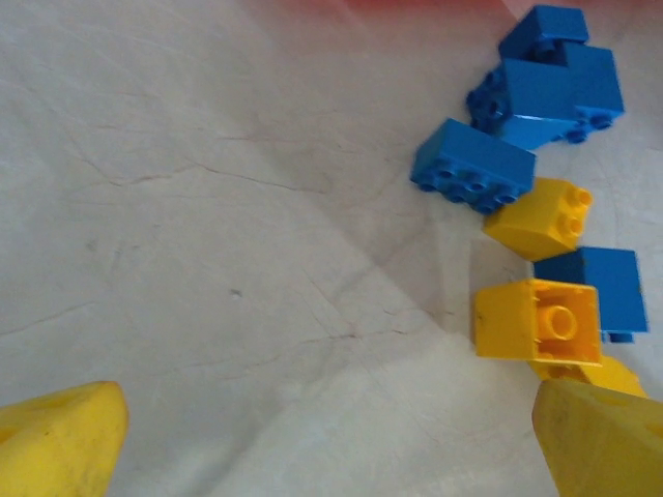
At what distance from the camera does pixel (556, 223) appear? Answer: approximately 18.6 centimeters
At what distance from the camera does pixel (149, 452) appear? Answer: approximately 15.1 centimeters
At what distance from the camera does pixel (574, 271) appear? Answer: approximately 18.5 centimeters
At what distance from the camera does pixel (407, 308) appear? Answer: approximately 18.9 centimeters
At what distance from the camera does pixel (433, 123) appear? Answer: approximately 21.7 centimeters
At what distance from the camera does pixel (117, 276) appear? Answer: approximately 16.2 centimeters
